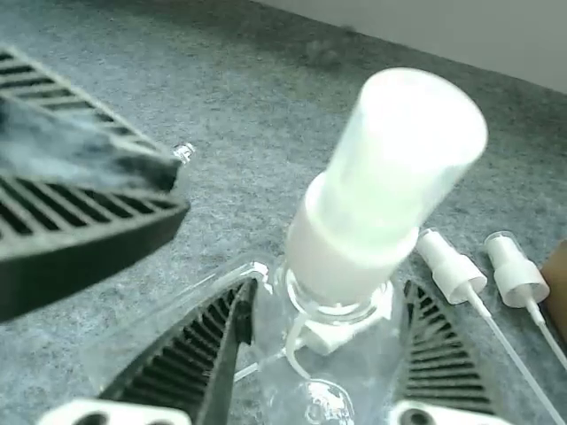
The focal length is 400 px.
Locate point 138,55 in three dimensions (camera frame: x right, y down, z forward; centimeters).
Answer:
(-15.3, -15.6, 39.7)

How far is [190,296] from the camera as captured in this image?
216 millimetres

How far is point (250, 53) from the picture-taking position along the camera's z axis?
1.339 feet

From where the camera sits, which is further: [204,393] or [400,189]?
[204,393]

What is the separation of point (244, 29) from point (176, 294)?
339 millimetres

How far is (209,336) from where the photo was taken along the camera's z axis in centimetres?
10.2

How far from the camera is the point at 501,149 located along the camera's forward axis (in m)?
0.313

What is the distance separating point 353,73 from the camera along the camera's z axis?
38.8 centimetres

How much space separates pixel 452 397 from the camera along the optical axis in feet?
0.263

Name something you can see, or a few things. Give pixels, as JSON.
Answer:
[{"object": "clear bottle", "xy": [329, 373]}]

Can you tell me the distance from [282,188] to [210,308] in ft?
0.557

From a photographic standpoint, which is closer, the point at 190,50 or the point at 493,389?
the point at 493,389

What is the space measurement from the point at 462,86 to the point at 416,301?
1.079ft

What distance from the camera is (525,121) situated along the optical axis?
34.1cm

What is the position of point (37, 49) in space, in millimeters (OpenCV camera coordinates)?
(-256, -164, 399)

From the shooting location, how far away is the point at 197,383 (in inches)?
3.46

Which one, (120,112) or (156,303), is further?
(120,112)

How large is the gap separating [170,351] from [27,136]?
0.054 metres
